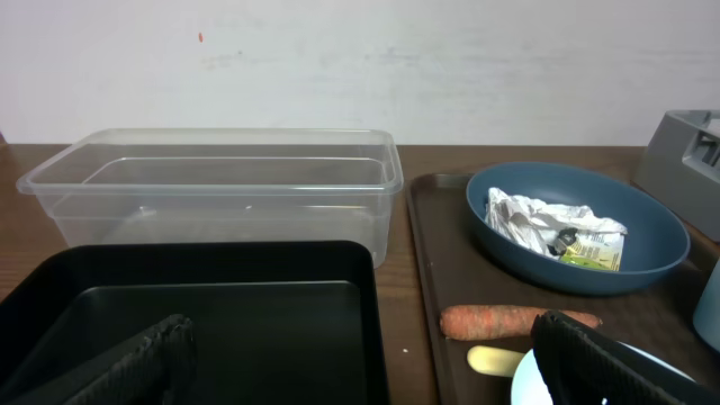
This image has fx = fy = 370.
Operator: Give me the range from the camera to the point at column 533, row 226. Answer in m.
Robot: around 0.358 m
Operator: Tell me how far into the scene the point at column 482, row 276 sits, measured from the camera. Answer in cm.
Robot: around 35.2 cm
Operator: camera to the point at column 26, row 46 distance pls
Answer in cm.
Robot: around 52.1 cm
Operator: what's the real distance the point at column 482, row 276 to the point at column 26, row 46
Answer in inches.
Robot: around 27.1 in
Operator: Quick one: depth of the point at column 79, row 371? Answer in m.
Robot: around 0.065 m
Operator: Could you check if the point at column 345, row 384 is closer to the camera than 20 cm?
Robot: nope
